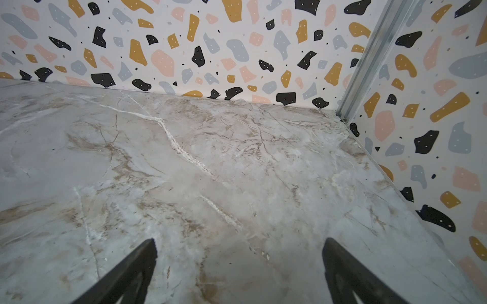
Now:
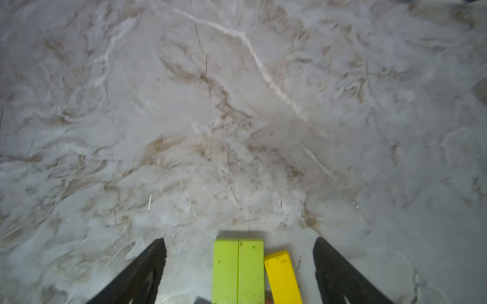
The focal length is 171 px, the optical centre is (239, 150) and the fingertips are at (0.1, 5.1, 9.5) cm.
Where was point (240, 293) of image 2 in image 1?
out of view
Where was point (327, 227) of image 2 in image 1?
[231, 296]
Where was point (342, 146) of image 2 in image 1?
[246, 194]
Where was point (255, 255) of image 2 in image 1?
out of view
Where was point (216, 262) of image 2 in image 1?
out of view
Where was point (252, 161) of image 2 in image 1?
[140, 220]
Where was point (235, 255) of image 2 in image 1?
out of view
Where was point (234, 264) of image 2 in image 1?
out of view
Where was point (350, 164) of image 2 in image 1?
[255, 209]
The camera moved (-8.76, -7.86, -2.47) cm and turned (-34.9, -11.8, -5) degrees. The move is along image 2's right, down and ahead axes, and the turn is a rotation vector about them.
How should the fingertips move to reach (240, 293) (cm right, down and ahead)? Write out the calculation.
Match in image 1: out of view, so can't triangulate
Depth by eye ≈ 19.1 cm
Right of the camera ≈ 0.1 cm
Down from the camera ≈ 15.0 cm
Offset = (right, down, depth) - fingertips = (0.1, 15.0, 19.1) - (0.1, 5.1, 9.5) = (0.0, 9.9, 9.6) cm
Is that point where the fingertips would close? no
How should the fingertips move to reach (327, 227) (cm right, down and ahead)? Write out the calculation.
Match in image 1: (231, 296)
Lens distortion: small
Corrected for the turn = (231, 296) rotated by (34.9, 11.8, 5) degrees = (259, 167)
Parallax in x = 259 - 327 = -68 px
Pixels from centre = 259 - 239 = 20 px
Depth = (focal length * move right - pixels from centre * move ahead) / parallax = (171 * (-8.76) - 20 * (-2.47)) / (-68) = (-1497.96 - (-49.4)) / (-68) = -1448.56 / (-68) = 21.3 cm
Right of the camera ≈ 10.9 cm
Down from the camera ≈ 9.0 cm
Offset = (right, down, depth) - fingertips = (10.9, 9.0, 21.3) - (0.1, 5.1, 9.5) = (10.8, 3.9, 11.8) cm
Is that point where the fingertips would close? no
